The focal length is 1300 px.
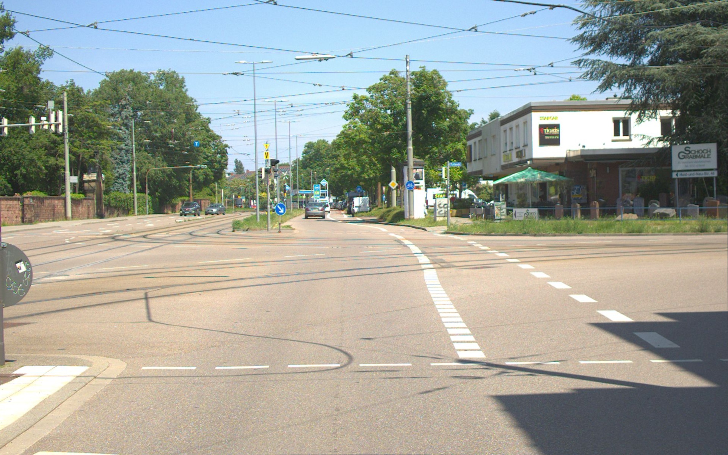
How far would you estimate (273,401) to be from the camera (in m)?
10.0

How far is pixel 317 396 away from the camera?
10221mm

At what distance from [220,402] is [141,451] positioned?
77.4 inches

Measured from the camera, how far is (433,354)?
12.8 metres

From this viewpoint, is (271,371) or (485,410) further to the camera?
(271,371)

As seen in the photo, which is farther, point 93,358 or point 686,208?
point 686,208

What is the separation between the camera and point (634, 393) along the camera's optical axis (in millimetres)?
10228

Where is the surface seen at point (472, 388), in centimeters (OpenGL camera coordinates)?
(91, -134, -1065)

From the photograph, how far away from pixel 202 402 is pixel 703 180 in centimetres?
6636

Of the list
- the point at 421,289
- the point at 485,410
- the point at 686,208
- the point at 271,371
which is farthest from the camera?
the point at 686,208

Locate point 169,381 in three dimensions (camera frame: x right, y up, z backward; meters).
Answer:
(-1.64, -1.34, -11.09)

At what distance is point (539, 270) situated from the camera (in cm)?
2658

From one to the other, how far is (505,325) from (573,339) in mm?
1561

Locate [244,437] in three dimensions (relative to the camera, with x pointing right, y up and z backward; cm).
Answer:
(-78, -142, -862)

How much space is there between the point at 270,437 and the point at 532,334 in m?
6.38

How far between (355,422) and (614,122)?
6956 centimetres

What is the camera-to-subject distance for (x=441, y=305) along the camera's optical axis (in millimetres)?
18568

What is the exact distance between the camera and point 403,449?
26.6ft

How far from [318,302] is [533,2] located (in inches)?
429

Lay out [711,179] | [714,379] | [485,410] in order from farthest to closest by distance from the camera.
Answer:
1. [711,179]
2. [714,379]
3. [485,410]

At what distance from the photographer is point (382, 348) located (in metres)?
13.6

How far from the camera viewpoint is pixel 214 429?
8837 mm

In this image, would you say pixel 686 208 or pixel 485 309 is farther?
pixel 686 208
